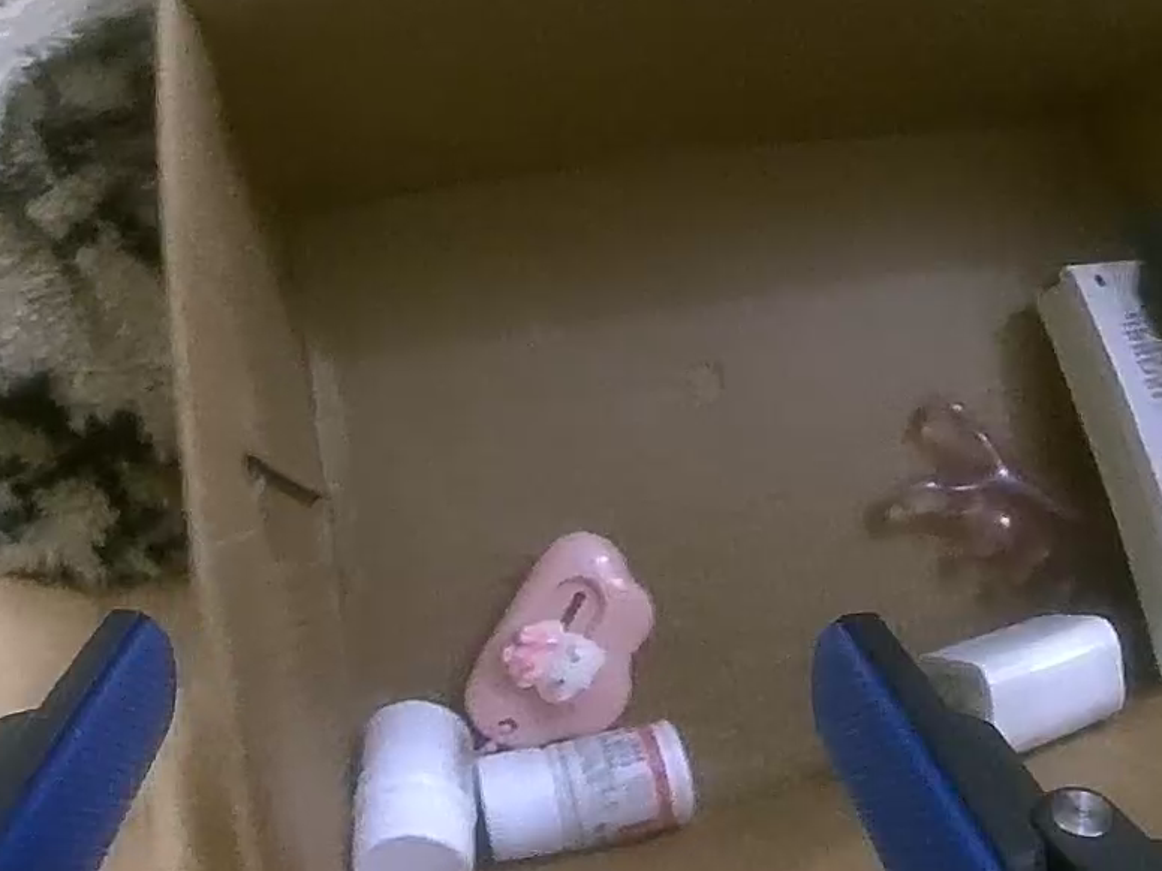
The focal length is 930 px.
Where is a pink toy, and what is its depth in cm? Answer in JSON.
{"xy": [557, 674], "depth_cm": 20.0}
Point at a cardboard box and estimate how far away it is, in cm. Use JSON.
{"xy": [673, 6], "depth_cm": 17.8}
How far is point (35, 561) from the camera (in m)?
0.235
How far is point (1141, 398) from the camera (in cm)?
20.8
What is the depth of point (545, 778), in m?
0.192
